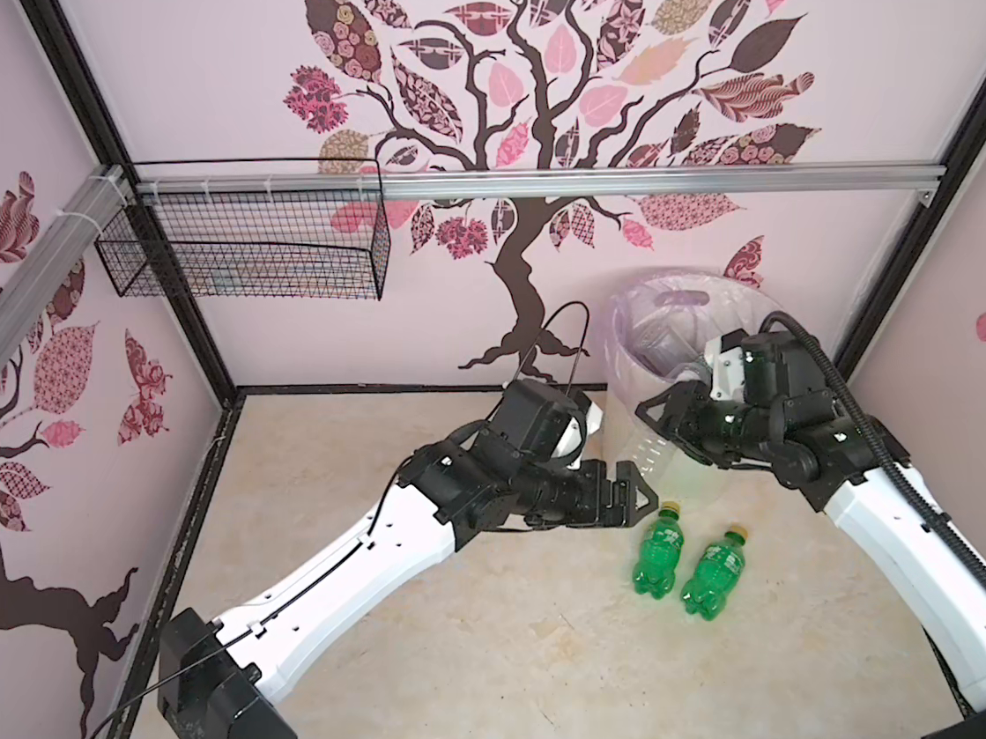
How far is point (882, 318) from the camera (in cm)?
112.6
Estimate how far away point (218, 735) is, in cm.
41.2
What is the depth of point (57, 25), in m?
0.762
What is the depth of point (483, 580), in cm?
97.8
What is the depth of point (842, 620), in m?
0.940
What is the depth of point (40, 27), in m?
0.759
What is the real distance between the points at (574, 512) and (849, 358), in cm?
83.7
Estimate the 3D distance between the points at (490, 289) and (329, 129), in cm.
35.6
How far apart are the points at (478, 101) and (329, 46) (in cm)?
20.2
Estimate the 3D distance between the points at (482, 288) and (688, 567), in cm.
58.4
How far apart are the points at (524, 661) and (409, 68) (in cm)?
81.6
